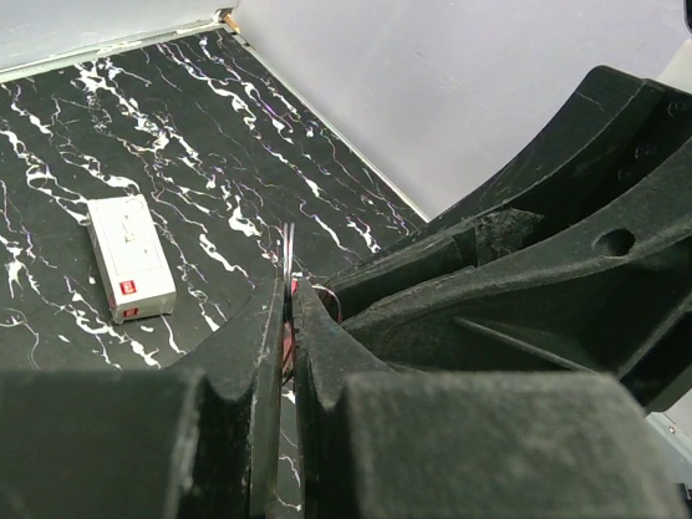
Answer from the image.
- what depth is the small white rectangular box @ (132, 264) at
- about 17.0in
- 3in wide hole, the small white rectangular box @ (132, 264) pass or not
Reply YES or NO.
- YES
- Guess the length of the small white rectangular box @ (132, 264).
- about 4.5in
